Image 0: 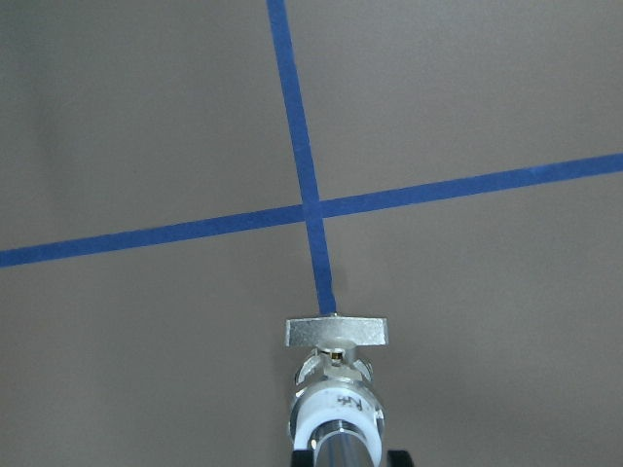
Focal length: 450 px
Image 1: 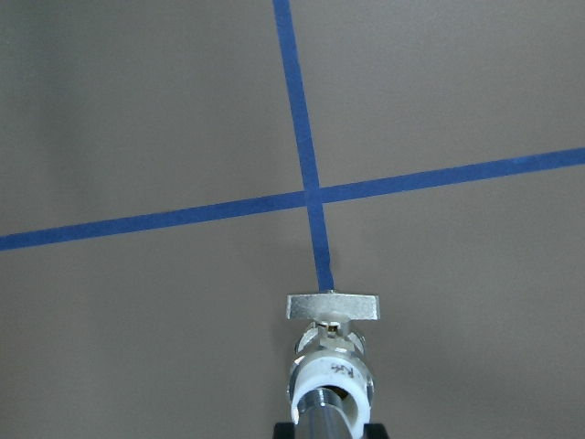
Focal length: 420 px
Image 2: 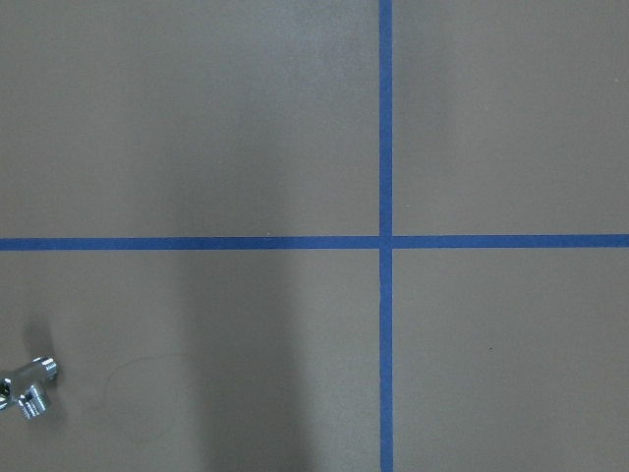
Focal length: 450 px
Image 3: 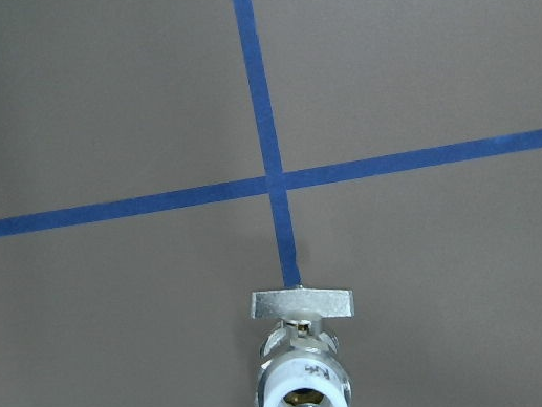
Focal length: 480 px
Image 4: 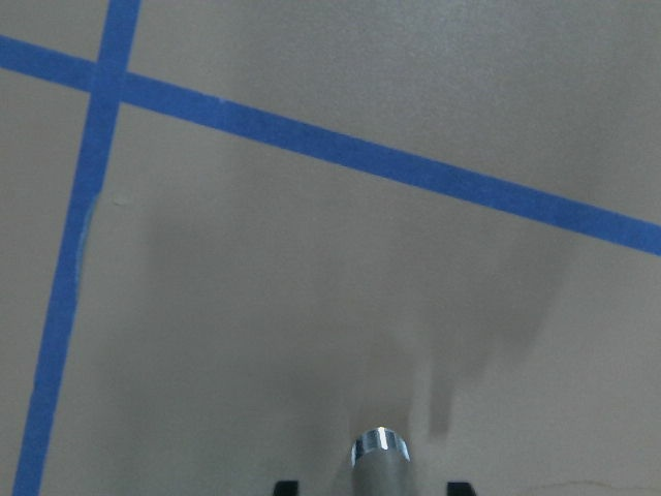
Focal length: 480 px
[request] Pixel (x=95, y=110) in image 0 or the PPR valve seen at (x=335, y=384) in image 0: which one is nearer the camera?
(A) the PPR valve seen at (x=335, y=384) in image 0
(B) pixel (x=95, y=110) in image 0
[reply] A
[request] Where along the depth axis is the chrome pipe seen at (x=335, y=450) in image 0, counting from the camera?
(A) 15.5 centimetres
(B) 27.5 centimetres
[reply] A
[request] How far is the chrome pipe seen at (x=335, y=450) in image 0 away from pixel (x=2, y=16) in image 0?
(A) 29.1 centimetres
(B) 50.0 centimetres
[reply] A
